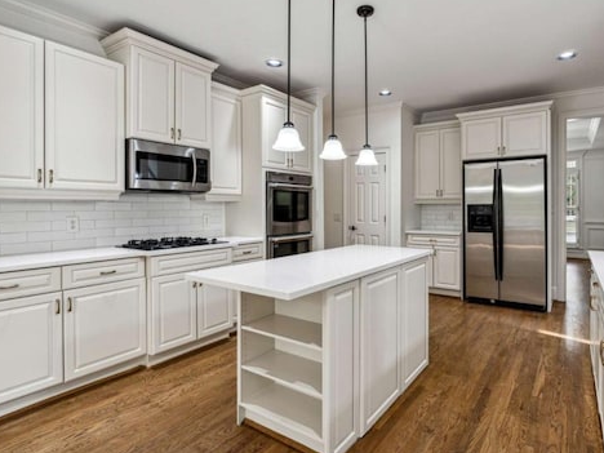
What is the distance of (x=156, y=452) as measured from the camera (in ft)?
6.47

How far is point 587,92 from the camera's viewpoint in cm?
406

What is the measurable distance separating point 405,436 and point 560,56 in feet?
11.6

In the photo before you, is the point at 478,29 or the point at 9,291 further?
the point at 478,29

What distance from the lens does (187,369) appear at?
2.93 meters

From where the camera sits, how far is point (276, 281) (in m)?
1.69

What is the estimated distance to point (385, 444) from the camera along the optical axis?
192 cm

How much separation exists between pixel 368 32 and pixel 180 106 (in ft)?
5.66

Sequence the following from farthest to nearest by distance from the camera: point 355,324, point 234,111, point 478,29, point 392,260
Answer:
point 234,111, point 478,29, point 392,260, point 355,324

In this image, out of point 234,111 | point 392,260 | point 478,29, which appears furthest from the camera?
point 234,111

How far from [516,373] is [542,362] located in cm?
35

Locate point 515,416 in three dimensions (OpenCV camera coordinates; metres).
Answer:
(1.27, 1.12, 2.09)

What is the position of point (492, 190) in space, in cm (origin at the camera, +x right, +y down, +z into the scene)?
(236, -45, 431)

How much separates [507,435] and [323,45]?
3184 mm

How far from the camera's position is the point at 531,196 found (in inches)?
160

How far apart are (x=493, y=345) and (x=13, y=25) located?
14.6 ft

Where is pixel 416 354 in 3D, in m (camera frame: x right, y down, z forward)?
(0.82, 0.91, 2.57)

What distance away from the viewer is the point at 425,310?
2.69m

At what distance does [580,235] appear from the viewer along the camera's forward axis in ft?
26.1

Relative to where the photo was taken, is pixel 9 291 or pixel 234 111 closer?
pixel 9 291

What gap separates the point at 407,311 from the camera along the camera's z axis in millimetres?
2398

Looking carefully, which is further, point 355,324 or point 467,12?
point 467,12

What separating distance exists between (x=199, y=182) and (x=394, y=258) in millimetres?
1967
